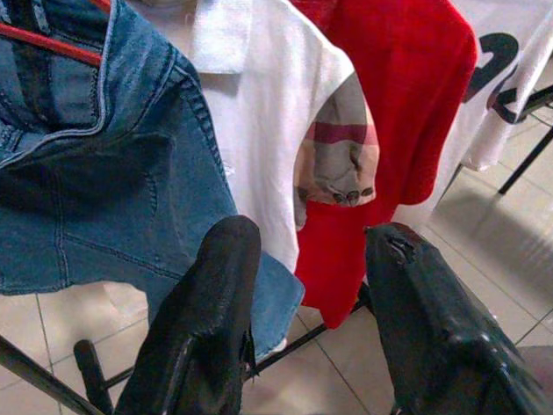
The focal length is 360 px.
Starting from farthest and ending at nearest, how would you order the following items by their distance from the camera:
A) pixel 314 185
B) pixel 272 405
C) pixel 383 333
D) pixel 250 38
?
pixel 272 405
pixel 314 185
pixel 250 38
pixel 383 333

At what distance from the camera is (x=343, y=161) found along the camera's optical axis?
0.34 m

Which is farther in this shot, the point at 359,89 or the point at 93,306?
the point at 93,306

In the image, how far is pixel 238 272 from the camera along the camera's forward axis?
75 millimetres

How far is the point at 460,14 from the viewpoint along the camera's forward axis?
0.945ft

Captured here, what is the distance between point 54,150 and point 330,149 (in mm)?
219

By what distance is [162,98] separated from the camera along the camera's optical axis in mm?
211

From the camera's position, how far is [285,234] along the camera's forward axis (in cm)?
39.6

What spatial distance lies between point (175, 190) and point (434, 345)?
0.25 m

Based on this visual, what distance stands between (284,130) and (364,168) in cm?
8.4

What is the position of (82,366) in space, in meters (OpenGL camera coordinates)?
(-0.412, -0.338, -0.764)

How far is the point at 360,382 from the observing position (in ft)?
2.72

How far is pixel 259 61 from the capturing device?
0.28m

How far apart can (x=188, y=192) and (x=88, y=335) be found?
0.73 metres

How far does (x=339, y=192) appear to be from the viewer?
36.9 centimetres

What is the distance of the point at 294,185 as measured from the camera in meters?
0.39

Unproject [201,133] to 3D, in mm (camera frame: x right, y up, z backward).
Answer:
(-49, 49, -236)

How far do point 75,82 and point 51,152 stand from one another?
0.07 m

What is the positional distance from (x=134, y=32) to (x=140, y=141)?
0.235 ft

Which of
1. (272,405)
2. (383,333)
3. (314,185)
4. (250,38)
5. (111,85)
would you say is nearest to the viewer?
(383,333)

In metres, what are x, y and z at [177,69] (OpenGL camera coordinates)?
(-0.056, 0.078, -0.202)

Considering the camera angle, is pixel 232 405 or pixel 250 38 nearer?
pixel 232 405

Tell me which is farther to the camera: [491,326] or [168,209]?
[168,209]
